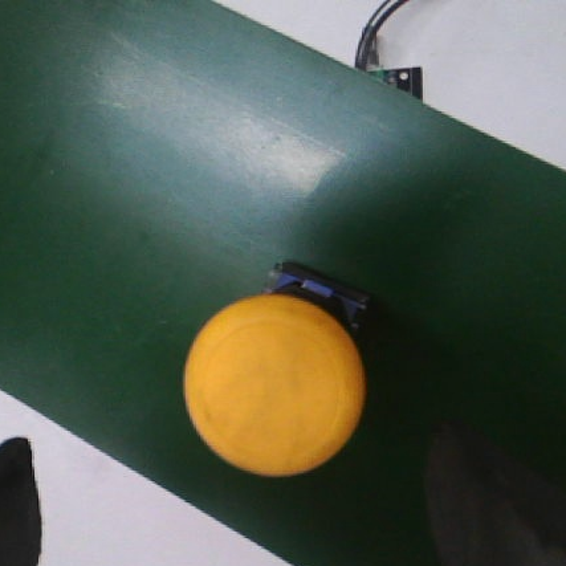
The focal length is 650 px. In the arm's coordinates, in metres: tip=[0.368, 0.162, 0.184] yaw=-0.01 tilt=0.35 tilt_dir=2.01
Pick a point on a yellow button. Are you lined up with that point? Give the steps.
Yellow button: at (275, 374)
Where the gripper would land: (250, 465)
Error right in the image ≈ 0.005 m
Error up in the image ≈ 0.018 m
Image right, in the arm's axes = (cos(yaw), sin(yaw)) = (cos(-0.01), sin(-0.01)) = (1.000, -0.010)
Image up, in the arm's axes = (-sin(yaw), cos(yaw)) = (0.010, 1.000)
Move = error right × image right + error up × image up = 0.005 × (1.000, -0.010) + 0.018 × (0.010, 1.000) = (0.005, 0.018) m
Target = tip + move = (0.368, 0.162) + (0.005, 0.018) = (0.373, 0.180) m
Length of the move = √(0.005² + 0.018²) = 0.019 m
Lined up (within 0.02 m)? 0.019 < 0.02, so yes
